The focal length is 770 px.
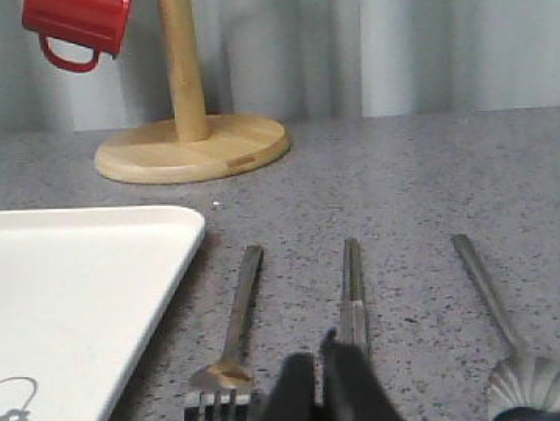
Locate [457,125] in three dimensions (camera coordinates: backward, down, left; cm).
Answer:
(-62.1, -6.9, -14.5)

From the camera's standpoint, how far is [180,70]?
57.4cm

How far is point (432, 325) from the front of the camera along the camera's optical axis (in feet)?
1.099

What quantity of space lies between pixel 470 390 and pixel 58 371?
0.167 metres

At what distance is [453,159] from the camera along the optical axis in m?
0.542

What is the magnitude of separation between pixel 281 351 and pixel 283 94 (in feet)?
1.258

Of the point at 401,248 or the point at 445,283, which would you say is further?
the point at 401,248

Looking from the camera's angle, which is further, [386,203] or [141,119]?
[141,119]

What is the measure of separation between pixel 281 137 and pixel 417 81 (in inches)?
5.99

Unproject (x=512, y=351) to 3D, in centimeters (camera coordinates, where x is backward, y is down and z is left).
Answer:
(-31.0, 5.7, -9.4)

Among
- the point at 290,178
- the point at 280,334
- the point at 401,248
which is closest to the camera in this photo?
the point at 280,334

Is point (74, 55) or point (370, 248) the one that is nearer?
point (370, 248)

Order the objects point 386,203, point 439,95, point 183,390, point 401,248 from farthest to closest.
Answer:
point 439,95, point 386,203, point 401,248, point 183,390

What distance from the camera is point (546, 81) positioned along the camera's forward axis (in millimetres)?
653

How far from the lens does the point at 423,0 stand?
63.5cm

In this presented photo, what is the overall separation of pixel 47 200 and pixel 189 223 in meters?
0.134

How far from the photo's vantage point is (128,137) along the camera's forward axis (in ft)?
2.024

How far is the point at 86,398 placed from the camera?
0.304 metres

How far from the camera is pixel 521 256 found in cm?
38.9

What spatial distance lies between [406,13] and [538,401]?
43.7 centimetres

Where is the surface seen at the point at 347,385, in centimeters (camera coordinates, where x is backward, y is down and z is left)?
(-9.9, 2.3, -0.9)

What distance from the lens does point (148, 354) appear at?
333 millimetres

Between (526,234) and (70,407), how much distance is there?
0.250m
